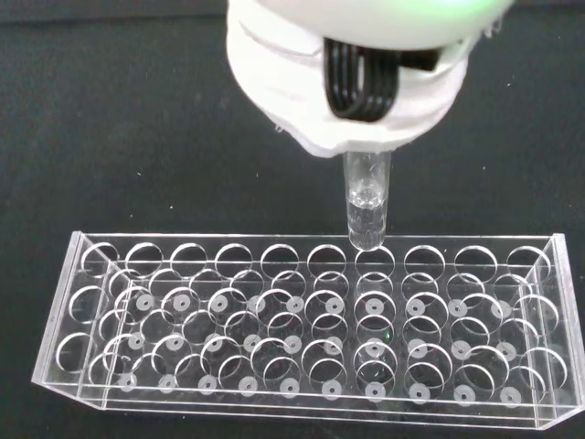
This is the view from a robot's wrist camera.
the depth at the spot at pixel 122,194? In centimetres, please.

39.5 centimetres

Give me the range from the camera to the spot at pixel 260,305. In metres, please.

0.339 metres

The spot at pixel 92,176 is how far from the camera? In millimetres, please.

405 millimetres

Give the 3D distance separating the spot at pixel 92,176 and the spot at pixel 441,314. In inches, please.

10.2 inches

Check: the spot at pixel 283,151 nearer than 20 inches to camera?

yes

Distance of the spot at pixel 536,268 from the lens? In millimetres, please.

301 millimetres

